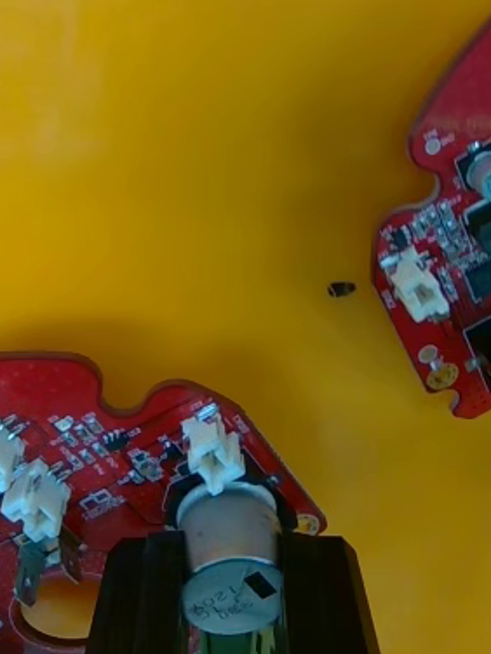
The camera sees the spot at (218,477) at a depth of 10.9 centimeters.
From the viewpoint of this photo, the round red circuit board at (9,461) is 10.8 centimeters away.
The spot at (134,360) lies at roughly 12.4 centimeters from the camera.
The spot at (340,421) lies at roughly 13.7 centimeters from the camera.
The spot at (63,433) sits 11.1 centimeters from the camera.
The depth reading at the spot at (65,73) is 9.8 centimeters.
